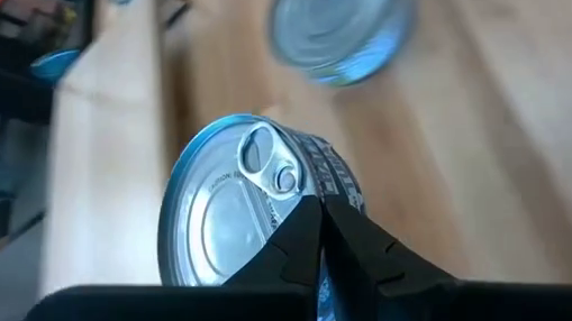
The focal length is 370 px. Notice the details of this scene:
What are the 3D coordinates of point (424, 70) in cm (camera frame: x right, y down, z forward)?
(7.5, -4.9, 19.6)

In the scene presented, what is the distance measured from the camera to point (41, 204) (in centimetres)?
296.9

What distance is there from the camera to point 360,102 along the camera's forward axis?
0.714ft

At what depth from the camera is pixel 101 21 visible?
516mm

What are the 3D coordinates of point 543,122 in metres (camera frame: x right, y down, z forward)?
(0.112, -0.016, 0.156)

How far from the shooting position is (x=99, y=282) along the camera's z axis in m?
0.284

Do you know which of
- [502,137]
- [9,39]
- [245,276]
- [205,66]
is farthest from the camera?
[9,39]

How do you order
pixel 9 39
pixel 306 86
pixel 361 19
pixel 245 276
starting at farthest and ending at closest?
pixel 9 39 > pixel 306 86 > pixel 361 19 > pixel 245 276

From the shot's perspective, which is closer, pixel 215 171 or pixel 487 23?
pixel 215 171

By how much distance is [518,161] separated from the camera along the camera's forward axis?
15.9 centimetres

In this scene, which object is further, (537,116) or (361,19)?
(361,19)

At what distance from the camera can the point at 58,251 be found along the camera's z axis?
0.344m

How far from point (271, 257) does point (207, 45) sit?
0.302m

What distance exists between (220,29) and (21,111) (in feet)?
11.307

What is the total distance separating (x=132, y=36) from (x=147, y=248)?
7.90 inches

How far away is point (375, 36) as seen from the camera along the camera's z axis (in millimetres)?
191

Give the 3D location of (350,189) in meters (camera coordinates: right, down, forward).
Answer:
(0.022, 0.010, 0.123)

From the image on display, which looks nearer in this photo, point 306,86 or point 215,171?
point 215,171

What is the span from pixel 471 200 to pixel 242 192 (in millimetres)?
109

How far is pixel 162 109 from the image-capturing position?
0.914ft

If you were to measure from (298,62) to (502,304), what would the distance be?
0.190 meters

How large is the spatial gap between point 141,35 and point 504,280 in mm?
324

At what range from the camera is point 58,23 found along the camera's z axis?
3521 mm
